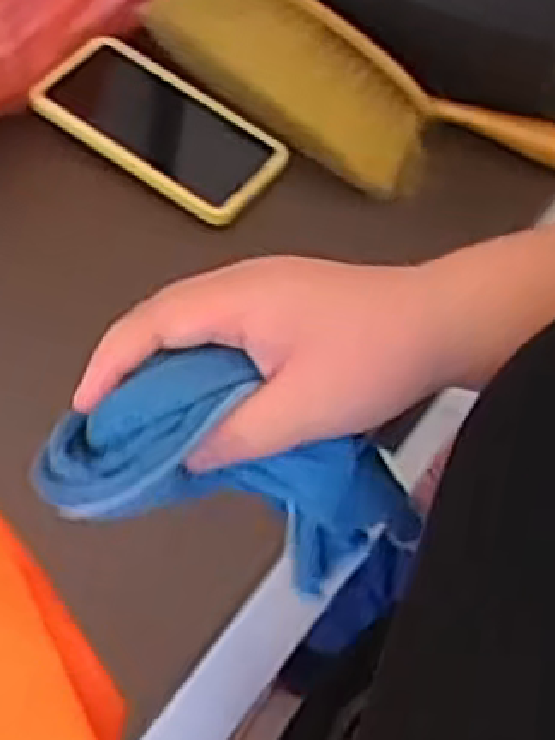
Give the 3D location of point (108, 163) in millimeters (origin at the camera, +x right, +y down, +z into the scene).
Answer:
(-116, -144, 817)

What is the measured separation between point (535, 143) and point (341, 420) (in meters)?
0.477

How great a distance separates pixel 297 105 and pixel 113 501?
0.474 m

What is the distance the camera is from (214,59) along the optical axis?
817 mm

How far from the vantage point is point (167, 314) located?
1.341 ft

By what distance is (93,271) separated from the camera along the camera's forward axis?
0.811 meters

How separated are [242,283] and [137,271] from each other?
40.4 centimetres

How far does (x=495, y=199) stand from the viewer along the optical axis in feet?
2.694

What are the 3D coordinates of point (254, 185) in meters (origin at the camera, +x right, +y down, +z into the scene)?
(-0.015, -0.126, 0.791)

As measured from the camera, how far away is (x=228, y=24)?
2.650 ft

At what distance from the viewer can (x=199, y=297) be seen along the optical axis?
41.0cm

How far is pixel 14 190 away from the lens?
809 mm

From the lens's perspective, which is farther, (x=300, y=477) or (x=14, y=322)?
(x=14, y=322)

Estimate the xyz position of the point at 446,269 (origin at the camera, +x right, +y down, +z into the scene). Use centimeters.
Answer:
(6.1, -3.6, 41.4)

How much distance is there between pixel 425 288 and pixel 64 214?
1.469 ft

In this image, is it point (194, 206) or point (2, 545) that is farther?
point (194, 206)

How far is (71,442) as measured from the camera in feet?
1.336

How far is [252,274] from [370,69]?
17.94 inches

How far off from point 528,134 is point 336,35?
6.13 inches

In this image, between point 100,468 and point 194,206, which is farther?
point 194,206

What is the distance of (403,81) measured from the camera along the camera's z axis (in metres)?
0.833
